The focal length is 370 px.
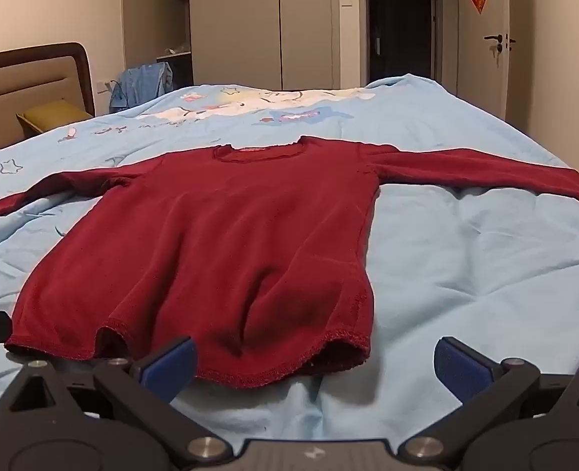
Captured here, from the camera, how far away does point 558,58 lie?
5.339ft

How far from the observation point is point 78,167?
28.99 inches

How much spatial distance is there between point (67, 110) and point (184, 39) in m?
2.096

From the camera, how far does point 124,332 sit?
0.711ft

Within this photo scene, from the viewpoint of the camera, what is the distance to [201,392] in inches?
8.44

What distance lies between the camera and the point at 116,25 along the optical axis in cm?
248.9

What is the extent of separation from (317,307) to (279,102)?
1.347 m

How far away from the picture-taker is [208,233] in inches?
13.65

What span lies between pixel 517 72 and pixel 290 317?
2884mm

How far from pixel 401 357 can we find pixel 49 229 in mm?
459

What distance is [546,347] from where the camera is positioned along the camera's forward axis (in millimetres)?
188

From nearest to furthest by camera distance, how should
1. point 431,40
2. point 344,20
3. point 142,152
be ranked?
point 142,152
point 344,20
point 431,40

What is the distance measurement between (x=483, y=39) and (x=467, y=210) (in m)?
2.378

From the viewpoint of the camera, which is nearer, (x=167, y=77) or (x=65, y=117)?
(x=65, y=117)

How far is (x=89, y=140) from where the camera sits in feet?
3.487

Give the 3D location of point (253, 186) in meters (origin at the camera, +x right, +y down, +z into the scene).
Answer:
(-0.046, -0.062, 0.466)

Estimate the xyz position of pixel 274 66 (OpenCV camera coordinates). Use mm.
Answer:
(-142, -1398, 2850)

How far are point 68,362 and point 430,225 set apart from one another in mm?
357

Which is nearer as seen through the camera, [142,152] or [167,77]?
[142,152]

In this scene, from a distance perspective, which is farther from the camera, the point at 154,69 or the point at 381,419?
the point at 154,69

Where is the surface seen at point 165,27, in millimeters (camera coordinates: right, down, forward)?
(-1249, -2029, 3074)

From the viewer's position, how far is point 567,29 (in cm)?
144.9

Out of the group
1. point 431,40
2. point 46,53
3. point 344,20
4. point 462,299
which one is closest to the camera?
point 462,299
